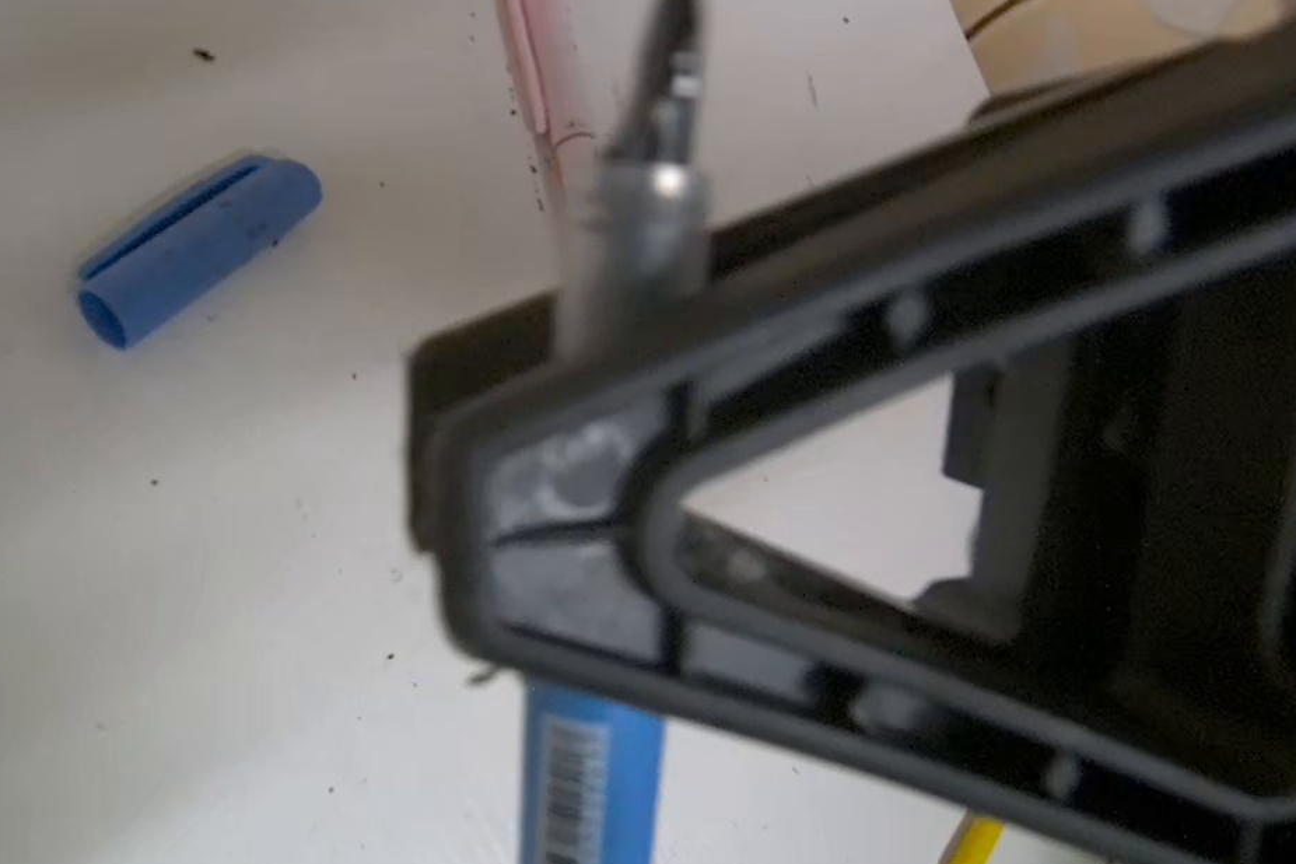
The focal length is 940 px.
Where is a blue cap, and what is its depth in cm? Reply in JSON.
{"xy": [199, 252], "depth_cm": 18.7}
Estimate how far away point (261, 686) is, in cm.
18.7
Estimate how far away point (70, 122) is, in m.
0.187
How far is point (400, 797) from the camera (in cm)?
20.0
